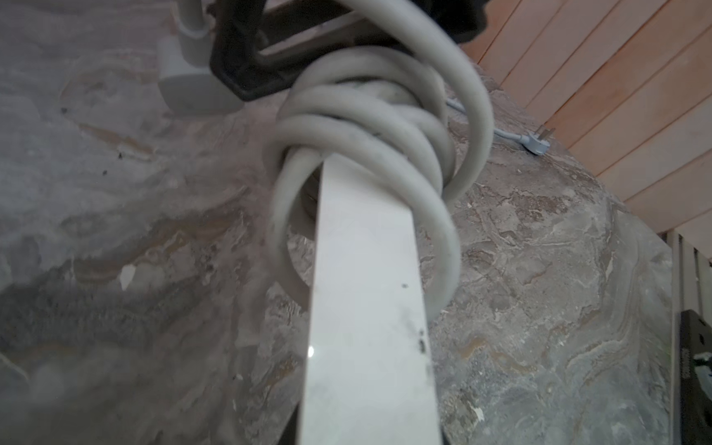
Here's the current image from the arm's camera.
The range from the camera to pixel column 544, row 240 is 311 mm.
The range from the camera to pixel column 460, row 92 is 77 mm.
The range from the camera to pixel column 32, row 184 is 157 mm.
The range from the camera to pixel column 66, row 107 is 189 mm.
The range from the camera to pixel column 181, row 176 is 191 mm.
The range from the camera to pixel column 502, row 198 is 324 mm.
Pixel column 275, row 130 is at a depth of 85 mm.
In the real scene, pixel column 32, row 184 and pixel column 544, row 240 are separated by 423 mm, point to point.
